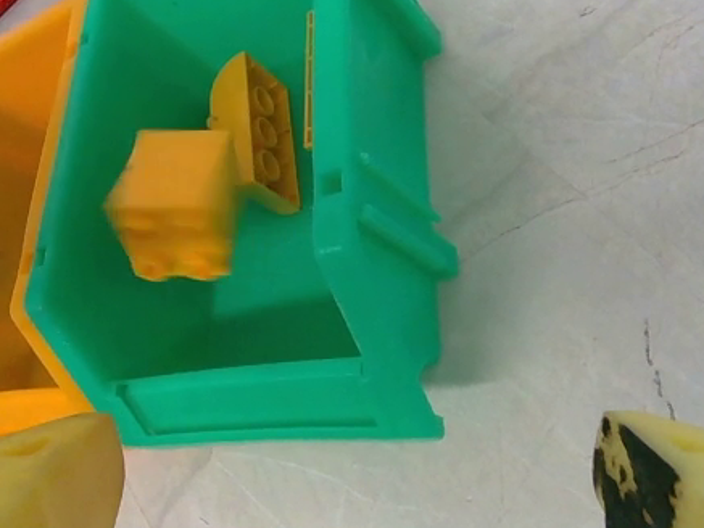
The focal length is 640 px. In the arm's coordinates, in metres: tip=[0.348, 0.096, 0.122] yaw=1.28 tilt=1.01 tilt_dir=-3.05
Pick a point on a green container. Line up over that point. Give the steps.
Green container: at (371, 222)
Spot straight below the gripper: (559, 473)
Offset right in the picture ≈ -0.018 m
Offset up in the picture ≈ 0.054 m
Picture right, in the arm's axes = (cos(yaw), sin(yaw)) = (cos(1.28), sin(1.28)) = (0.287, 0.958)
Picture up, in the arm's axes = (-sin(yaw), cos(yaw)) = (-0.958, 0.287)
Move = offset right × picture right + offset up × picture up = -0.018 × (0.287, 0.958) + 0.054 × (-0.958, 0.287) = (-0.057, -0.002) m
Goal = tip + move = (0.348, 0.096) + (-0.057, -0.002) = (0.291, 0.094) m
Distance to move = √((-0.057)² + (-0.002)²) = 0.057 m
Lined up before moving (within 0.02 m)? 0.057 ≥ 0.02, so no
